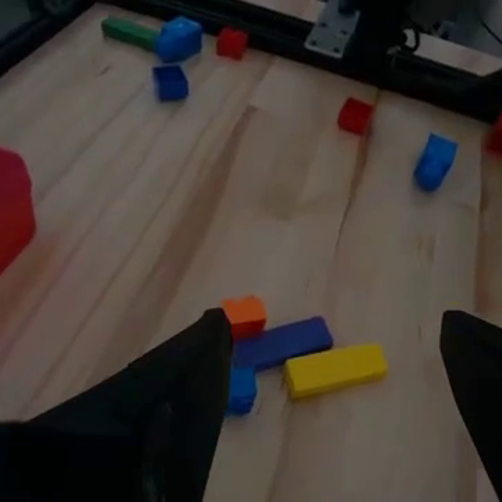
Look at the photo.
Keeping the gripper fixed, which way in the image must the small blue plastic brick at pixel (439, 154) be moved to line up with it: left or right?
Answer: left
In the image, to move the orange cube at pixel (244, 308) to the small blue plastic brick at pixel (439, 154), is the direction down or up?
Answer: up
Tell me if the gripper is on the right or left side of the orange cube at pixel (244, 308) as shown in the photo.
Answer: right
